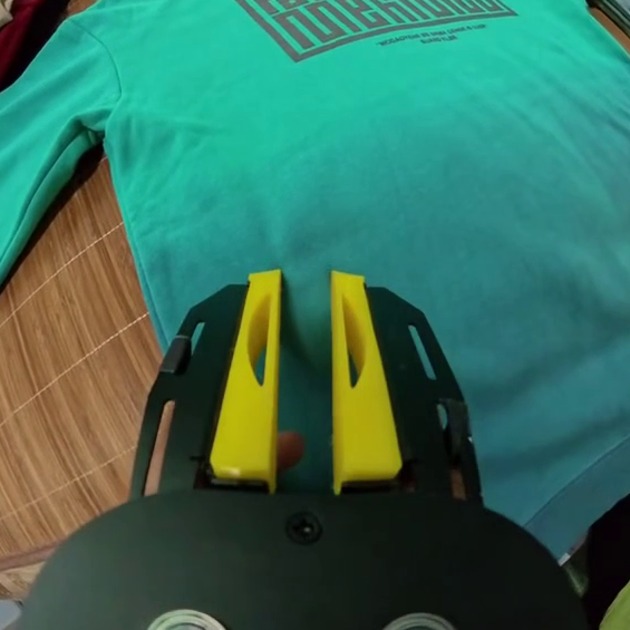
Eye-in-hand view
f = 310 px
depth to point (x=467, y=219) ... 17.4 cm
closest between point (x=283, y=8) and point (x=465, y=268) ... point (x=465, y=268)
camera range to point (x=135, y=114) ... 18.2 cm
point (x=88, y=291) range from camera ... 18.1 cm
